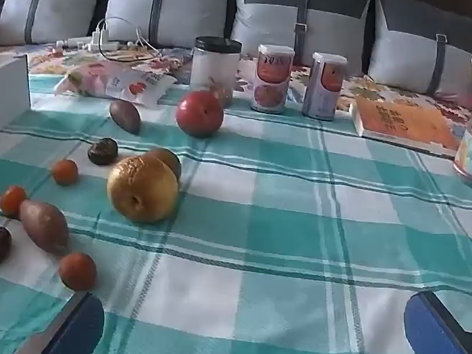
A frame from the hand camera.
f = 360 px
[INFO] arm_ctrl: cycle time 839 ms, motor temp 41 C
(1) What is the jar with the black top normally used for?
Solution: Storing food or small items
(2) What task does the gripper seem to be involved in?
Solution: Picking up or sorting produce
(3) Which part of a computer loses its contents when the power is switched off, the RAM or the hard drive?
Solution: The RAM
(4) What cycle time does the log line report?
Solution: The log line reports a cycle time of 839 ms.
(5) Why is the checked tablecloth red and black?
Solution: The checked tablecloth is actually green and white, not red and black.
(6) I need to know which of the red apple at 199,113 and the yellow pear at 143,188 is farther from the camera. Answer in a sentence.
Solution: Looking at the red apple at 199,113 and the yellow pear at 143,188, the one further back is the red apple.
